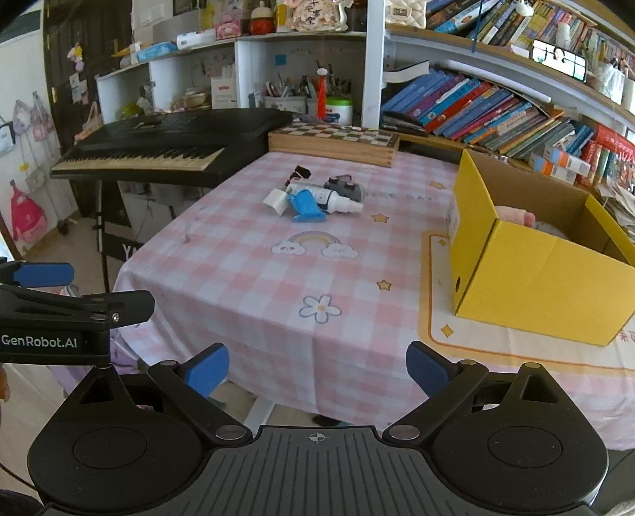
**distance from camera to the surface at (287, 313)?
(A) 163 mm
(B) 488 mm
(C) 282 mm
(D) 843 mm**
(C) 282 mm

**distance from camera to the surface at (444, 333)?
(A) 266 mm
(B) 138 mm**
(A) 266 mm

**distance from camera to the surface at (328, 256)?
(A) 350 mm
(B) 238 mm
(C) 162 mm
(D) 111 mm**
(A) 350 mm

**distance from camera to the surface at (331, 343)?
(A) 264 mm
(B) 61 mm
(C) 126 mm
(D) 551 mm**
(A) 264 mm

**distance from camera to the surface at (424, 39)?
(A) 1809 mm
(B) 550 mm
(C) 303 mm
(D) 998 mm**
(B) 550 mm

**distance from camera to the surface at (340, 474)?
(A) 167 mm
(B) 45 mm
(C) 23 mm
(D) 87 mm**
(B) 45 mm

